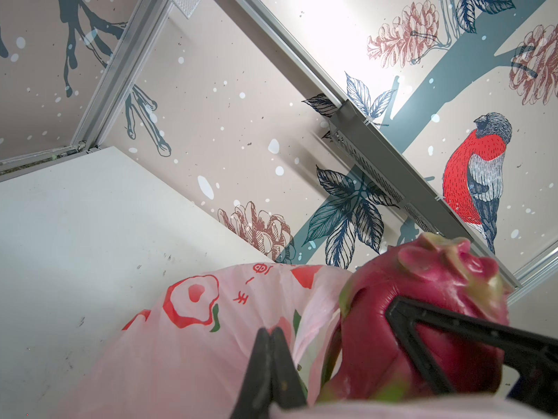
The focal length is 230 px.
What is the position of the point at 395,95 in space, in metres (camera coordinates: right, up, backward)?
(0.284, 0.261, -0.583)

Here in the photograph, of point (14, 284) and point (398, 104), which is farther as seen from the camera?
point (398, 104)

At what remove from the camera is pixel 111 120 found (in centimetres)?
52.5

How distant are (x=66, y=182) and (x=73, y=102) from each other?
172mm

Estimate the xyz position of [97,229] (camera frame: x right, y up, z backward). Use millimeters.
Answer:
(-280, -29, -351)

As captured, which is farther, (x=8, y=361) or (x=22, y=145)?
(x=22, y=145)

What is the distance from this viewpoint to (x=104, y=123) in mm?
518

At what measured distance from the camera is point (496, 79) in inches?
23.24

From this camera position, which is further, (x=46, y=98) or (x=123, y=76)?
(x=123, y=76)

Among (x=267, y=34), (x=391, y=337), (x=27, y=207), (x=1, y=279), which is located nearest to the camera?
(x=391, y=337)

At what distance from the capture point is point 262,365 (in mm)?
73

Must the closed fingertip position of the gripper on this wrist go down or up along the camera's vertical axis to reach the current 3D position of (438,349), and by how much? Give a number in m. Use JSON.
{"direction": "down", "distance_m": 0.021}

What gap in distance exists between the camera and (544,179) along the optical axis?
2.263ft

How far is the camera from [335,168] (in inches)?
25.06

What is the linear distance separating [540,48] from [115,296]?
0.983m

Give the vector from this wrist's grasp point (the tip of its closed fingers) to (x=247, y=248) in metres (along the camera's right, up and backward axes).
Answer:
(-0.081, -0.049, -0.547)

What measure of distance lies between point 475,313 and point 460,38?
2.196ft

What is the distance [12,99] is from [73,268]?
0.259 m

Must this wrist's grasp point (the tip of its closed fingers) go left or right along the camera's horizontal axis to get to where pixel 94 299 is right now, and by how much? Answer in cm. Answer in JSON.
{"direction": "left", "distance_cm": 22.1}

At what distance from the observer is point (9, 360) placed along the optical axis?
19.8 centimetres

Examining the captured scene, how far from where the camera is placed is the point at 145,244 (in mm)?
397

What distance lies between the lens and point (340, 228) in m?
0.705

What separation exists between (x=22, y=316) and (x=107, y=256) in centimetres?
11.5

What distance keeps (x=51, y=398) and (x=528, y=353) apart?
337mm

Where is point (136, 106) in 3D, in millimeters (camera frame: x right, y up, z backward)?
(-331, 223, -527)

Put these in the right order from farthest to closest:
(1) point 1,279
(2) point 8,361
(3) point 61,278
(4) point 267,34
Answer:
(4) point 267,34, (3) point 61,278, (1) point 1,279, (2) point 8,361

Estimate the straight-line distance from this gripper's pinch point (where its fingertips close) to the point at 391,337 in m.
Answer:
0.078
